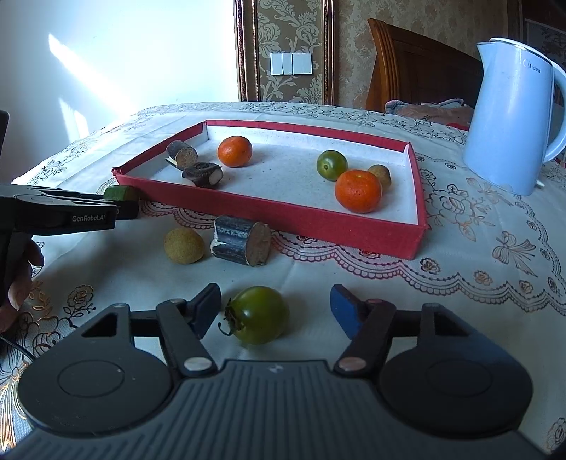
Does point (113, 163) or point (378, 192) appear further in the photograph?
point (113, 163)

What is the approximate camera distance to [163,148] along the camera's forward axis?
0.34m

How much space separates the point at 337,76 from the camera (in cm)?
102.3

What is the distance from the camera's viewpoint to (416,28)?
99.2 cm

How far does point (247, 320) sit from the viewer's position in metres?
0.13

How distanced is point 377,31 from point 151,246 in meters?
1.28

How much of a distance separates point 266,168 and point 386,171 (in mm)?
143

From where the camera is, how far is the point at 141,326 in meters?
0.08

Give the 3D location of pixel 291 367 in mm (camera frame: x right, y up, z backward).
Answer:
(4, -34, -56)

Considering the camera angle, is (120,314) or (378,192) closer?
(120,314)

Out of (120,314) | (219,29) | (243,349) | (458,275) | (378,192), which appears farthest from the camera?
(219,29)

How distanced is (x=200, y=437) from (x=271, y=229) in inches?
7.57

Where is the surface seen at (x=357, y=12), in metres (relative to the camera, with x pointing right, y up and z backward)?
(0.380, 0.964, -0.870)

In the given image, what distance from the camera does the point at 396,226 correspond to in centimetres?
17.3

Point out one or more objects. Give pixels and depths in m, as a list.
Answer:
- worktop (460, 283): 0.163 m
- green tomato (256, 315): 0.129 m

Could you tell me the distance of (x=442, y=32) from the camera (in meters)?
1.05

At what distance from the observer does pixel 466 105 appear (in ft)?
3.77

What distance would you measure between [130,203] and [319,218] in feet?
0.60
